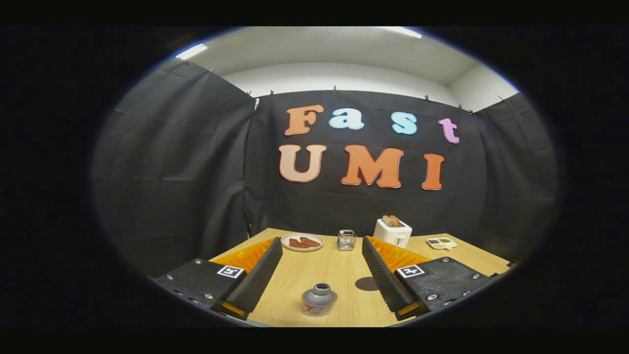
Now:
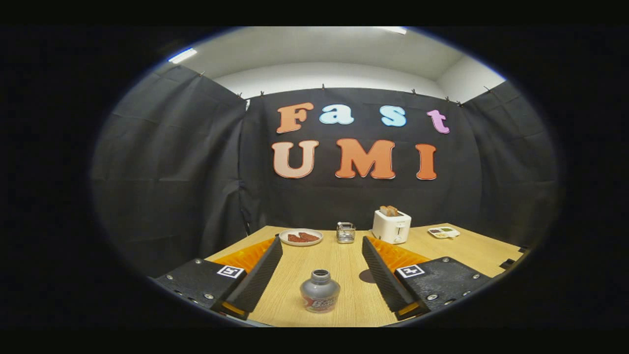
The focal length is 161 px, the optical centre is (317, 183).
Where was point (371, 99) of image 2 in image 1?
[383, 104]
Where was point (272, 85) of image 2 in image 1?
[282, 84]
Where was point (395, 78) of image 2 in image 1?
[408, 83]
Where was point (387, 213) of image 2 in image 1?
[389, 223]
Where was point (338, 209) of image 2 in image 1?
[341, 215]
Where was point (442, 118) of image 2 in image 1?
[453, 127]
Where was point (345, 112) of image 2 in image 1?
[355, 117]
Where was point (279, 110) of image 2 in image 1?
[288, 111]
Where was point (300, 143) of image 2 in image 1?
[308, 147]
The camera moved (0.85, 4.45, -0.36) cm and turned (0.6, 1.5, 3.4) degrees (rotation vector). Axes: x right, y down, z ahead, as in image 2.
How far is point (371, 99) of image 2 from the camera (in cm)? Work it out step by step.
Same point in image 1: (383, 104)
Lens distortion: too large to triangulate
Depth: about 93.7 cm
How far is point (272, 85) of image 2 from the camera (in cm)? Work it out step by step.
Same point in image 1: (282, 84)
Lens distortion: too large to triangulate
Depth: about 114.7 cm
